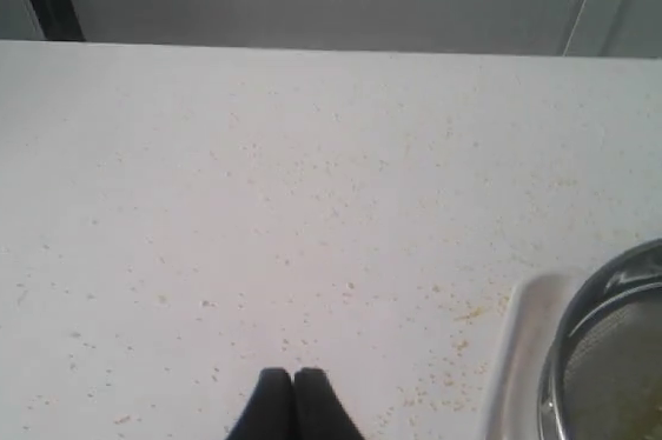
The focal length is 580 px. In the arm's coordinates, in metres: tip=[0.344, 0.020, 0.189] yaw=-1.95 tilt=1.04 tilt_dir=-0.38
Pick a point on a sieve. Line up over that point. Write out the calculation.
Sieve: pixel (600, 391)
Spot straight below the gripper: below the picture
Offset right in the picture ≈ 0.169 m
Offset up in the picture ≈ 0.091 m
Picture right, in the arm's axes = (cos(yaw), sin(yaw)) = (cos(-1.95), sin(-1.95)) = (-0.370, -0.929)
Picture up, in the arm's axes = (-sin(yaw), cos(yaw)) = (0.929, -0.370)
Move = offset right · picture right + offset up · picture up = 0.169 · (-0.370, -0.929) + 0.091 · (0.929, -0.370) = (0.022, -0.191) m
Target = tip + move = (0.344, 0.020) + (0.022, -0.191) = (0.366, -0.171) m
Distance to move = √(0.022² + (-0.191)²) = 0.192 m
Already lined up (within 0.02 m)? 0.192 ≥ 0.02, so no
